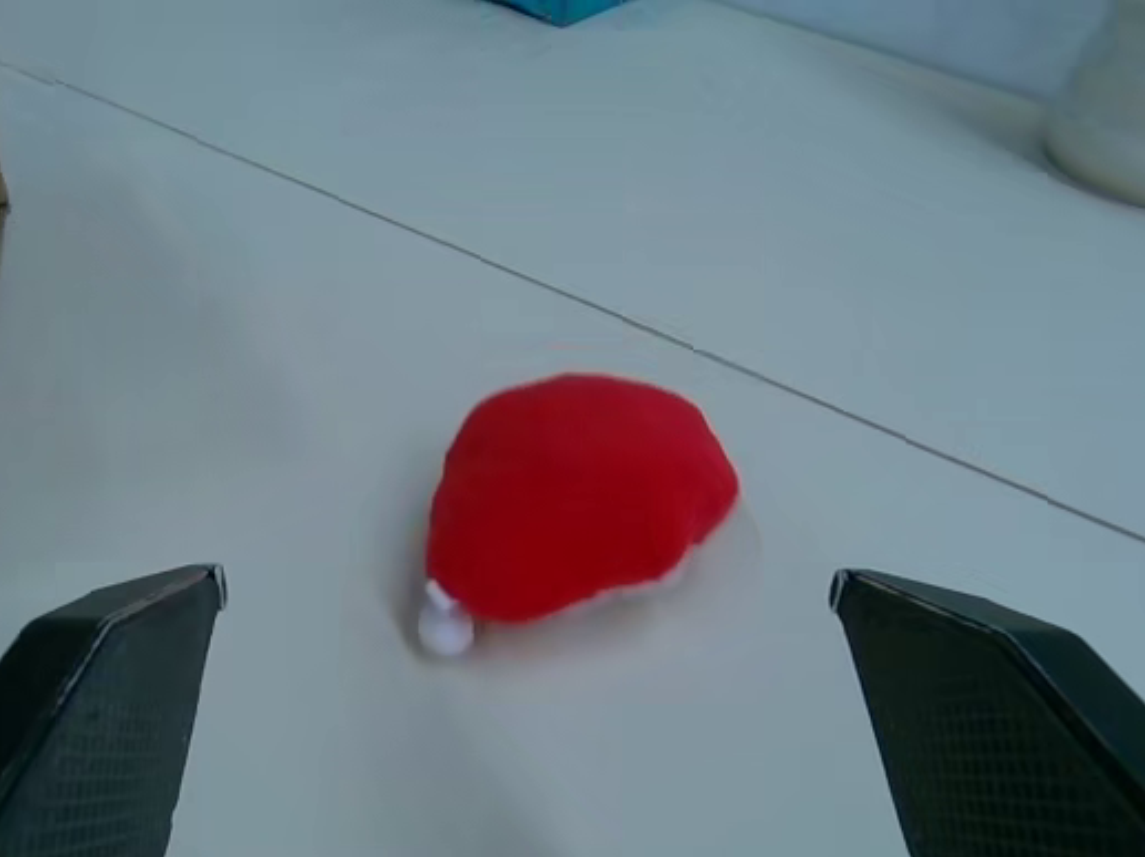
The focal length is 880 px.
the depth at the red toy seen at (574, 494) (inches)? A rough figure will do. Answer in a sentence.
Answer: The depth of the red toy seen at (574, 494) is 7in.
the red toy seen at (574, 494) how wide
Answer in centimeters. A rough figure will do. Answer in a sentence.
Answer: The estimated width of the red toy seen at (574, 494) is 5cm.
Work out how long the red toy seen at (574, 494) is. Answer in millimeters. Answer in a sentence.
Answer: The length of the red toy seen at (574, 494) is about 69mm.
